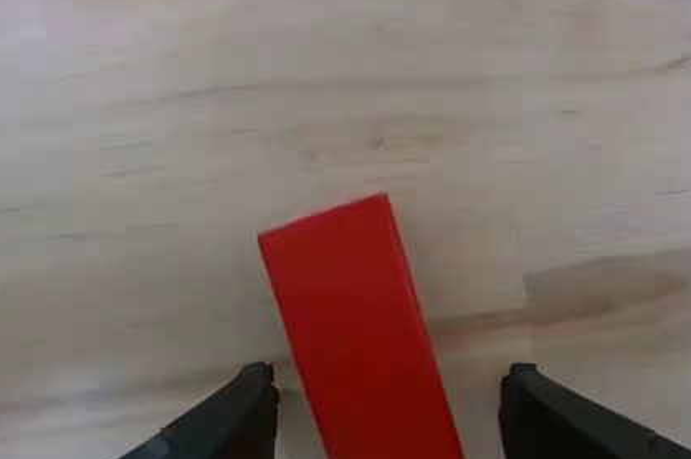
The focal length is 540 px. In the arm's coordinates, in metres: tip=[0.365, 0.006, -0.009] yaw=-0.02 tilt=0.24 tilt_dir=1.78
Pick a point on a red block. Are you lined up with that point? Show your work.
Red block: at (334, 261)
Going straight down, the gripper lands at: (391, 387)
Error right in the picture ≈ -0.011 m
Error up in the picture ≈ 0.026 m
Picture right, in the arm's axes = (cos(yaw), sin(yaw)) = (cos(-0.02), sin(-0.02)) = (1.000, -0.020)
Picture up, in the arm's axes = (-sin(yaw), cos(yaw)) = (0.020, 1.000)
Move = error right × picture right + error up × picture up = -0.011 × (1.000, -0.020) + 0.026 × (0.020, 1.000) = (-0.010, 0.026) m
Target = tip + move = (0.365, 0.006) + (-0.010, 0.026) = (0.355, 0.032) m
Length of the move = √((-0.010)² + 0.026²) = 0.028 m
Lined up (within 0.02 m)? 0.028 ≥ 0.02, so no
